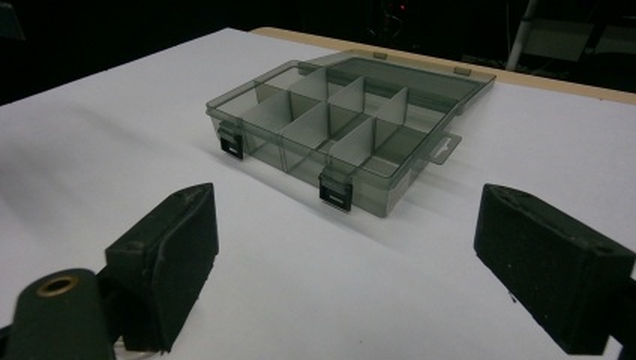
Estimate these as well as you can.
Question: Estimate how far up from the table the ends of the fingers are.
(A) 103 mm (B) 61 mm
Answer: A

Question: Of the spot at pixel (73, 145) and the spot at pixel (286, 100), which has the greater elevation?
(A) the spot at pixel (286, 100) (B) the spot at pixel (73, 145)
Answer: A

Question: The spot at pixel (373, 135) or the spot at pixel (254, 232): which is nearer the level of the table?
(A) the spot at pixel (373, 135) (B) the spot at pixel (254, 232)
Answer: B

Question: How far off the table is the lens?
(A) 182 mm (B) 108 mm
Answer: A

